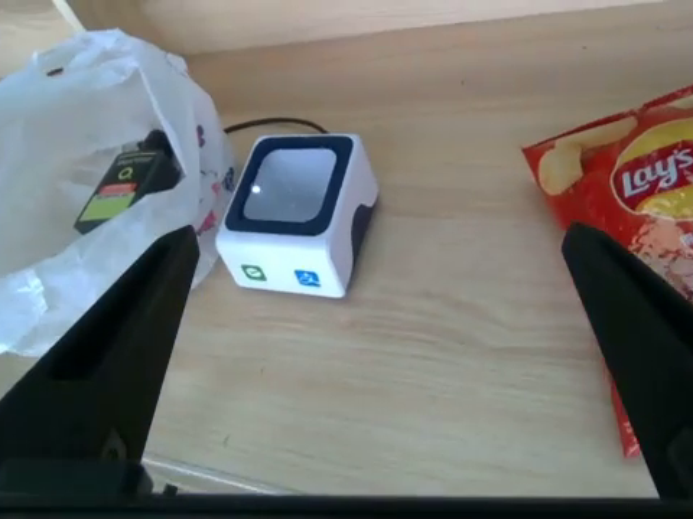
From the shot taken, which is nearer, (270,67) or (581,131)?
(581,131)

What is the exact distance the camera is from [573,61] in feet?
1.513

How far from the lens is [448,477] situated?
0.869 feet

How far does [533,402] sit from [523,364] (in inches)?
0.97

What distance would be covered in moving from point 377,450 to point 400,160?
25.3 cm

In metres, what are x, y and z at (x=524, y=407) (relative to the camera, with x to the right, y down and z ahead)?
(0.105, 0.088, 0.279)

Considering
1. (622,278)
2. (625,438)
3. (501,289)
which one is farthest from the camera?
(501,289)

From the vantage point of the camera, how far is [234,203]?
13.80 inches

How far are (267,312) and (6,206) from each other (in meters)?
0.305

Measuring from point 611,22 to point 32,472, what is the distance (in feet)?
1.943

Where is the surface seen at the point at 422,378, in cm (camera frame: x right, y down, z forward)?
(4.8, 7.6, 30.2)

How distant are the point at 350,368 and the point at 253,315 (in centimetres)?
9.1

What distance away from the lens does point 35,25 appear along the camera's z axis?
2.269 feet

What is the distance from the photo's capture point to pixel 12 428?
0.067 meters

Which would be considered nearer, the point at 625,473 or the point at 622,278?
the point at 622,278

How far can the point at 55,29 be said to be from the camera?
689mm

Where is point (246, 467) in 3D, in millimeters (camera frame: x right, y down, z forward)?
(-63, 130, 293)

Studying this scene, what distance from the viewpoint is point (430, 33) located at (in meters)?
0.542

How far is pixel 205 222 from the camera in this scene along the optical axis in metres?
0.379

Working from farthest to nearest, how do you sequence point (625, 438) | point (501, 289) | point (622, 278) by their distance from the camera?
point (501, 289), point (625, 438), point (622, 278)

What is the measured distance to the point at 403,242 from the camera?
370 millimetres

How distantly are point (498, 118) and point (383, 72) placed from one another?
0.502ft
